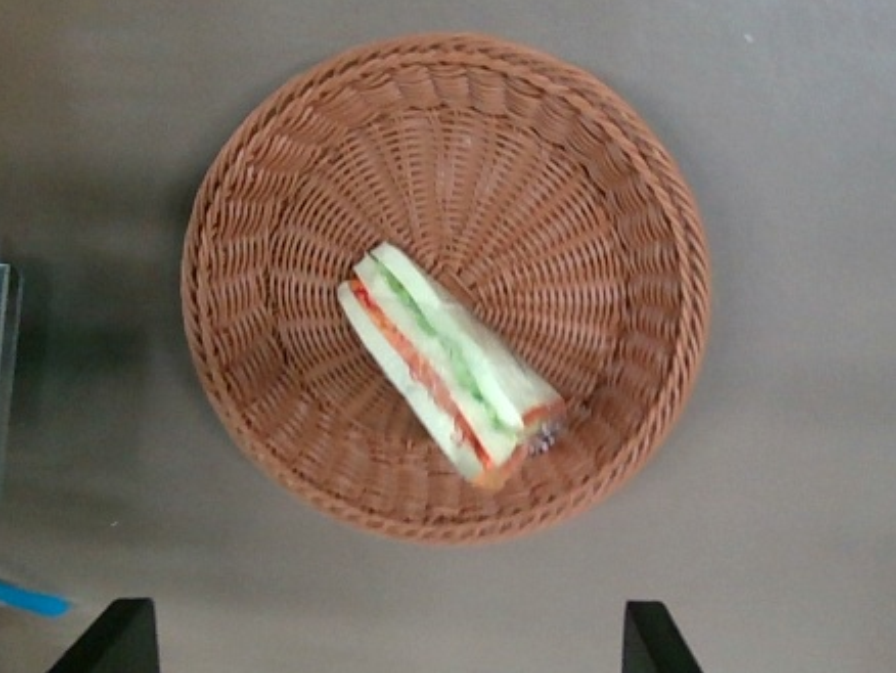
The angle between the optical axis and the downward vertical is 18°.
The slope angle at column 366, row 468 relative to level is 56°.
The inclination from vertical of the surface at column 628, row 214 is 27°.
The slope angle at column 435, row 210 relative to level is 2°.
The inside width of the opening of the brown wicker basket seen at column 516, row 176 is 0.273 metres.
